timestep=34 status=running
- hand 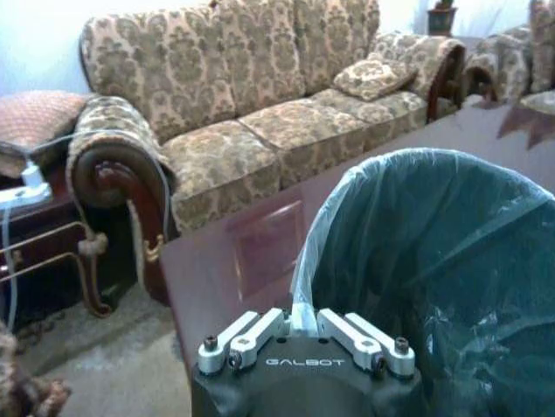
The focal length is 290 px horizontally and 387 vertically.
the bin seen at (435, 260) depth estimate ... 0.30 m
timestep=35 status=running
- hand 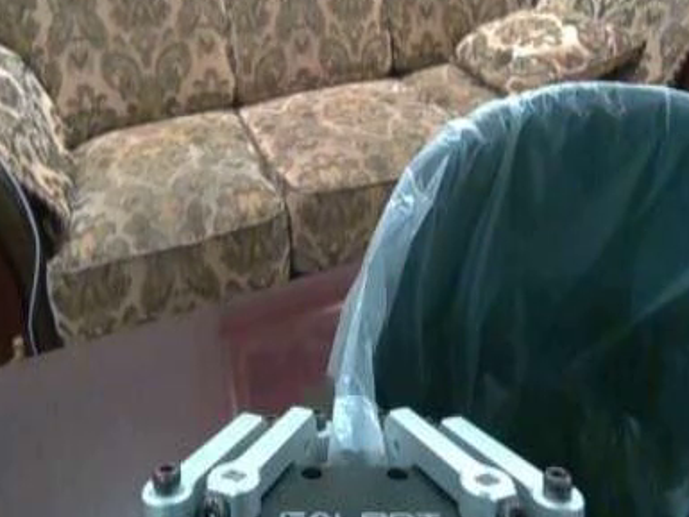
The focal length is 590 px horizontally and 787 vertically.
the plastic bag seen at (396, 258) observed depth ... 0.25 m
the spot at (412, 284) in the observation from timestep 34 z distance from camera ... 0.32 m
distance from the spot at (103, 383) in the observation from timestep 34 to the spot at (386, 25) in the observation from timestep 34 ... 2.97 m
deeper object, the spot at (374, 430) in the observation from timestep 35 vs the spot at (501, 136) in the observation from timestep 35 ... the spot at (501, 136) in the observation from timestep 35
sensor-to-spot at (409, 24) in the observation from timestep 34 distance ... 2.81 m
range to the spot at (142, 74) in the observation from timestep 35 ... 1.68 m
